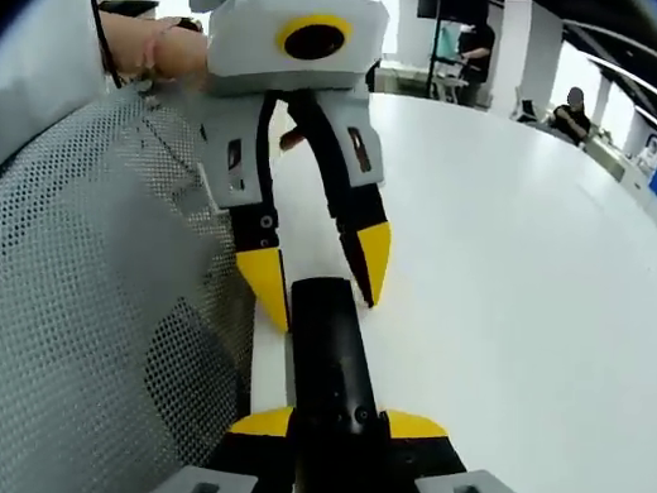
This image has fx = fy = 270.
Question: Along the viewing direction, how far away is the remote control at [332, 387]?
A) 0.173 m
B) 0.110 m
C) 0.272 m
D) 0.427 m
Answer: B

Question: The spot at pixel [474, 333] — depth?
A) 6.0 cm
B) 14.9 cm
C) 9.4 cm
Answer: B

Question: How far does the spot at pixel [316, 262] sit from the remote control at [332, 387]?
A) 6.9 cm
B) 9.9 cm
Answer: B

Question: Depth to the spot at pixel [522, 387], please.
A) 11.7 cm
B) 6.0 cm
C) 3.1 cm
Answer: A

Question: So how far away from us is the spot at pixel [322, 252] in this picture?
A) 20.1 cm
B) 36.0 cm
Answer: A

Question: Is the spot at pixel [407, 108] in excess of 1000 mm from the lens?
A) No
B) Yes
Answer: A

